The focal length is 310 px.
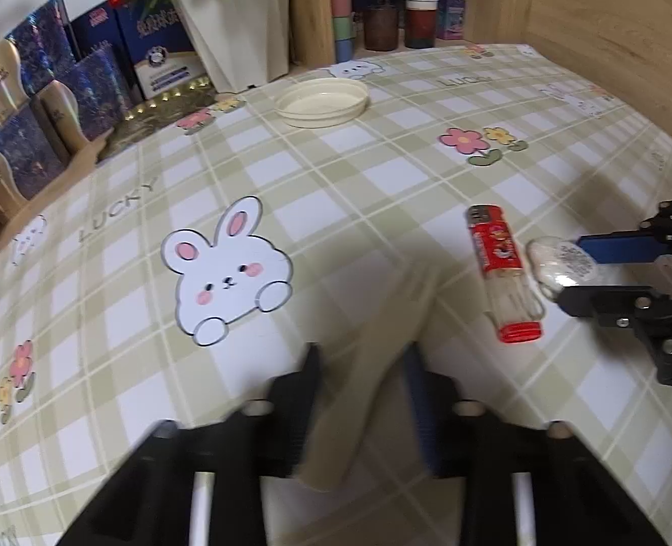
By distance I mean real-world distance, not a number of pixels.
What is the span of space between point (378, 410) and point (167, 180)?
0.24 meters

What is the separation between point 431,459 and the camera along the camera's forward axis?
67mm

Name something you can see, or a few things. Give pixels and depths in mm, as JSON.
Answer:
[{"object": "lighter", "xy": [502, 270], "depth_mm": 139}, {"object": "packet", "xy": [560, 263], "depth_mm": 133}, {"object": "fork", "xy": [358, 419], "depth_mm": 116}]

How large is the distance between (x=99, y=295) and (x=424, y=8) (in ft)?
2.10

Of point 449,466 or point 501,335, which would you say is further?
point 501,335

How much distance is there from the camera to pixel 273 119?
26.8 centimetres

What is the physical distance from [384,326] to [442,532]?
96mm

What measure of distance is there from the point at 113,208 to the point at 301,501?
268 mm

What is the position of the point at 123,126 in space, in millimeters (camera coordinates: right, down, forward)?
(-391, -260, 418)

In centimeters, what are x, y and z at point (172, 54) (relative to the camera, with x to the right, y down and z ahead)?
(-33.6, -42.8, 44.2)

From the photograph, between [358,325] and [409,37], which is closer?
[358,325]

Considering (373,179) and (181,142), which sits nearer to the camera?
(373,179)

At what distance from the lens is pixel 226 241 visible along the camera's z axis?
18.1 centimetres

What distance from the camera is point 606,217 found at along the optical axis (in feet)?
0.54

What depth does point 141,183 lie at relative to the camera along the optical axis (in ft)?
0.78

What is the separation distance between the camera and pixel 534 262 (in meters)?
0.14

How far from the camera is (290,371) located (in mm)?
132

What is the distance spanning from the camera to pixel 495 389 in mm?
116
